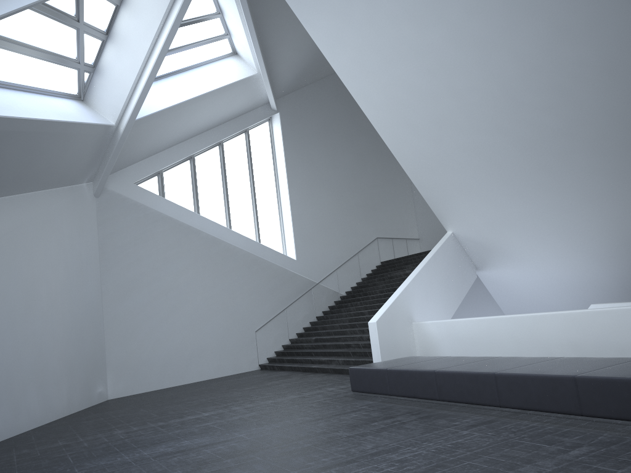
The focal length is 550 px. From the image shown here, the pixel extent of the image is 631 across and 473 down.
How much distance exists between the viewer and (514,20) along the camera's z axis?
928 cm

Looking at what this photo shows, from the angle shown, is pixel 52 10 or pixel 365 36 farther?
pixel 365 36

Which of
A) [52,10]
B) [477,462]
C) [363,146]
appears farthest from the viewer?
[363,146]

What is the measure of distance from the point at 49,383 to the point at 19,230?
11.0ft

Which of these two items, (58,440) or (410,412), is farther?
(58,440)

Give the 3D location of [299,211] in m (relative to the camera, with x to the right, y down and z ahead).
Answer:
(-0.63, -0.97, 21.20)

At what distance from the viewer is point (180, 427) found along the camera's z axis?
30.0 feet

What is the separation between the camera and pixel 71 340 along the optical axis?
12984 millimetres

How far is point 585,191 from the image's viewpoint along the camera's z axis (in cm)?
1203

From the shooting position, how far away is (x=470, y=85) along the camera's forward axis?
11.3 m

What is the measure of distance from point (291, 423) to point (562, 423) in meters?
3.86

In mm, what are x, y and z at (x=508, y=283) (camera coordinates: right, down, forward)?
(6556, 1600, 18544)

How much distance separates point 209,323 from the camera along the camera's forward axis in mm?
17357

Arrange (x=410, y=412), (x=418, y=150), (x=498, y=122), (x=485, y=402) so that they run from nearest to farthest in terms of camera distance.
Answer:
(x=485, y=402)
(x=410, y=412)
(x=498, y=122)
(x=418, y=150)

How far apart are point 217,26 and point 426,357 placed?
11794 millimetres

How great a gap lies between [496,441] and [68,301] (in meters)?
10.7

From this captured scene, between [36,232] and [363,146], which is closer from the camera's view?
[36,232]

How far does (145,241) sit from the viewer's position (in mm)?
16258

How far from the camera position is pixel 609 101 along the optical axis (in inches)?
377

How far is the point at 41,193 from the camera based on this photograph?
497 inches

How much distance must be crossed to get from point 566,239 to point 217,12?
1153cm

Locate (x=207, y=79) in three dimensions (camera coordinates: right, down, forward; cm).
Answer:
(-337, -489, 1703)

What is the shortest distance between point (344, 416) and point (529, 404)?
9.43 ft
